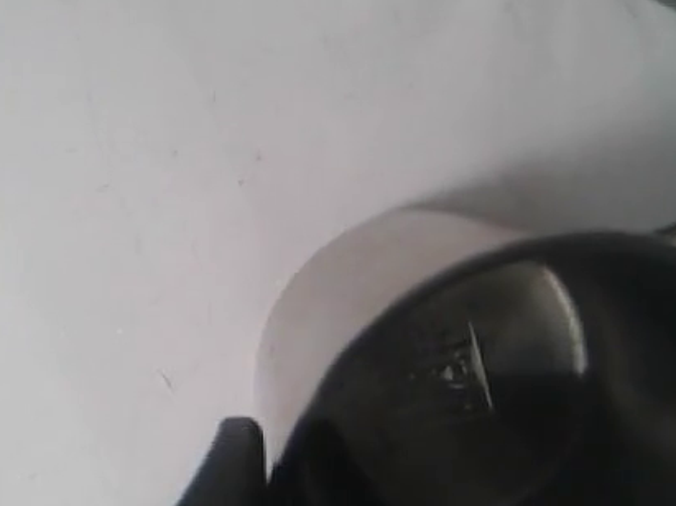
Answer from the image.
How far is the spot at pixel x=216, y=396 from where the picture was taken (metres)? 0.174 metres.
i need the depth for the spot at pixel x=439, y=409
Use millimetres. 179 millimetres.
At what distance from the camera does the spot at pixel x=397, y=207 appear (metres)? 0.177 metres.
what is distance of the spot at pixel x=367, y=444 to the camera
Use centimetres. 17.7 centimetres.
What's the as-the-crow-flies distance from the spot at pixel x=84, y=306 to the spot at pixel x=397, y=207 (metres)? 0.070 metres.
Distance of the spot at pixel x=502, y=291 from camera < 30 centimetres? Yes.
